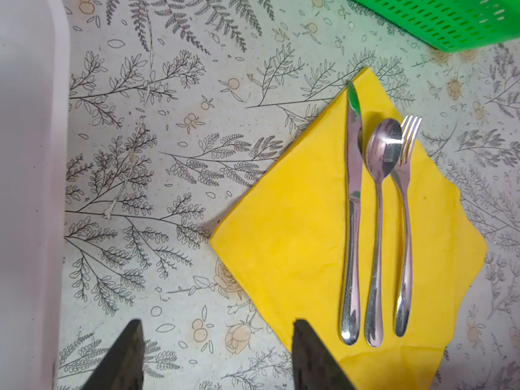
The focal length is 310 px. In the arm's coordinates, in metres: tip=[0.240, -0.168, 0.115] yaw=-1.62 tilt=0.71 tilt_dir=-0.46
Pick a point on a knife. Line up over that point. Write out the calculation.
Knife: at (349, 329)
Going straight down, the gripper lands at: (159, 275)
Gap right in the image ≈ 0.138 m
Gap up in the image ≈ -0.042 m
Image right, in the arm's axes = (cos(yaw), sin(yaw)) = (cos(-1.62), sin(-1.62)) = (-0.049, -0.999)
Image up, in the arm's axes = (-sin(yaw), cos(yaw)) = (0.999, -0.049)
Move = gap right · image right + gap up · image up = 0.138 · (-0.049, -0.999) + (-0.042) · (0.999, -0.049) = (-0.049, -0.136) m
New position = tip + move = (0.240, -0.168) + (-0.049, -0.136) = (0.191, -0.304) m
Distance to move = √((-0.049)² + (-0.136)²) = 0.145 m
Already lined up (within 0.02 m)? 0.145 ≥ 0.02, so no
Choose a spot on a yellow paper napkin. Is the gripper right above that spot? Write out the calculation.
Yellow paper napkin: at (277, 241)
Going straight down, the gripper lands at: (159, 275)
Gap right in the image ≈ 0.080 m
Gap up in the image ≈ 0.017 m
Image right, in the arm's axes = (cos(yaw), sin(yaw)) = (cos(-1.62), sin(-1.62)) = (-0.049, -0.999)
Image up, in the arm's axes = (-sin(yaw), cos(yaw)) = (0.999, -0.049)
Move = gap right · image right + gap up · image up = 0.080 · (-0.049, -0.999) + 0.017 · (0.999, -0.049) = (0.013, -0.081) m
New position = tip + move = (0.240, -0.168) + (0.013, -0.081) = (0.253, -0.249) m
Distance to move = √(0.013² + (-0.081)²) = 0.082 m
Lined up (within 0.02 m)? 0.082 ≥ 0.02, so no
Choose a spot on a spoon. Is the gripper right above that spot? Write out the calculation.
Spoon: at (387, 138)
Going straight down, the gripper lands at: (159, 275)
Gap right in the image ≈ 0.169 m
Gap up in the image ≈ 0.088 m
Image right, in the arm's axes = (cos(yaw), sin(yaw)) = (cos(-1.62), sin(-1.62)) = (-0.049, -0.999)
Image up, in the arm's axes = (-sin(yaw), cos(yaw)) = (0.999, -0.049)
Move = gap right · image right + gap up · image up = 0.169 · (-0.049, -0.999) + 0.088 · (0.999, -0.049) = (0.080, -0.173) m
New position = tip + move = (0.240, -0.168) + (0.080, -0.173) = (0.320, -0.341) m
Distance to move = √(0.080² + (-0.173)²) = 0.191 m
Lined up (within 0.02 m)? 0.191 ≥ 0.02, so no
